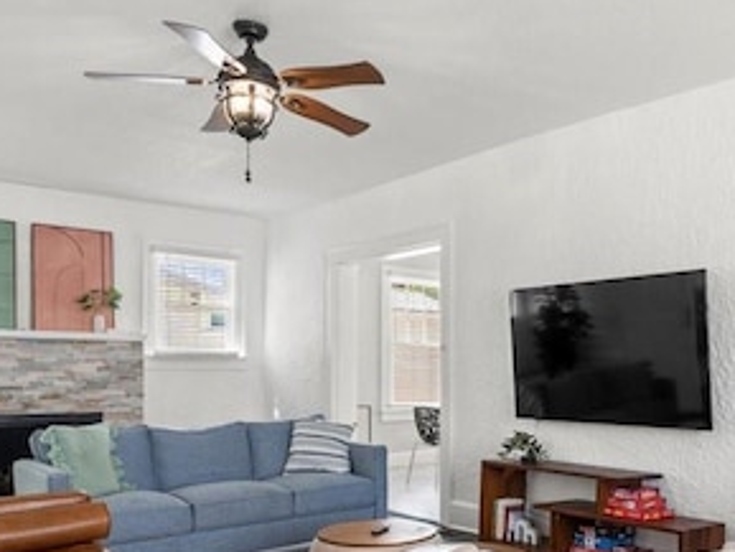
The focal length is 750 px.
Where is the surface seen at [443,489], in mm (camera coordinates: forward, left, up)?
(5599, -596, -1645)

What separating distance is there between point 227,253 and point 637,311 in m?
5.00

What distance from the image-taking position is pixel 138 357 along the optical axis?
749cm

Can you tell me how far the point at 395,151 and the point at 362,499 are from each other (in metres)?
2.50

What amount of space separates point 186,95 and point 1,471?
12.4 ft

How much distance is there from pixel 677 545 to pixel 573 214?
2.21 meters

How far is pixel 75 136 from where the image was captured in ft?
18.8

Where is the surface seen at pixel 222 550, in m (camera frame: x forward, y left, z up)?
(4.55, 0.82, -1.64)

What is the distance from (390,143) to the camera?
5.47 metres

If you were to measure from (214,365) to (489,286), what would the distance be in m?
3.62

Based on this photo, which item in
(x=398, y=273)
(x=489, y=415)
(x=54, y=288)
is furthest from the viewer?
(x=398, y=273)

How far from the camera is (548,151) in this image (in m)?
5.02

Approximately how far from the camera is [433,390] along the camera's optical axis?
9.31 m

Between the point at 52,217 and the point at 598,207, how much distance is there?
4.95 meters

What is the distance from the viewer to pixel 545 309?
4722 mm

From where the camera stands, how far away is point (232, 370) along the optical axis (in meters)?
8.11

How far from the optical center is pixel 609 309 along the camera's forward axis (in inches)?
170

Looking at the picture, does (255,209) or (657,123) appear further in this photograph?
(255,209)

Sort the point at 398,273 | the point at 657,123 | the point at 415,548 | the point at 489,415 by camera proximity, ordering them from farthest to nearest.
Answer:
1. the point at 398,273
2. the point at 489,415
3. the point at 657,123
4. the point at 415,548

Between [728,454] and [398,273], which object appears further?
[398,273]

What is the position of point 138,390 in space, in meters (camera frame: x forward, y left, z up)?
(7.45, 2.02, -1.10)

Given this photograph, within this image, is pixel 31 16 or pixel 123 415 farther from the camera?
pixel 123 415

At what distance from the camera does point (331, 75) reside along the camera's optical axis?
322 cm
